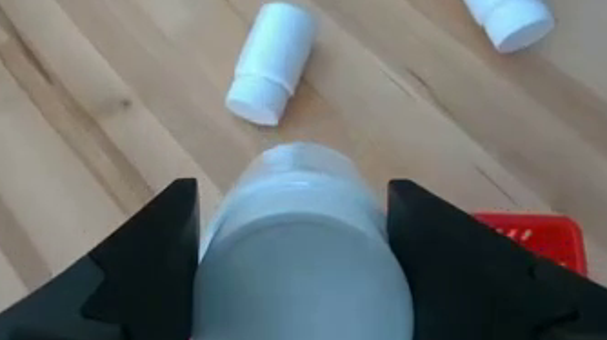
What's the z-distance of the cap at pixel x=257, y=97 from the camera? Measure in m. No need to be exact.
Around 0.35 m
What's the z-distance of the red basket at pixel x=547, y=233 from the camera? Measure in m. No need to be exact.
Around 0.28 m
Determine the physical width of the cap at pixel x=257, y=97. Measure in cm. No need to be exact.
Around 4 cm
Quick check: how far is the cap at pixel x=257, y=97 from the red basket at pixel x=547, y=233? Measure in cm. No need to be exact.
Around 17 cm
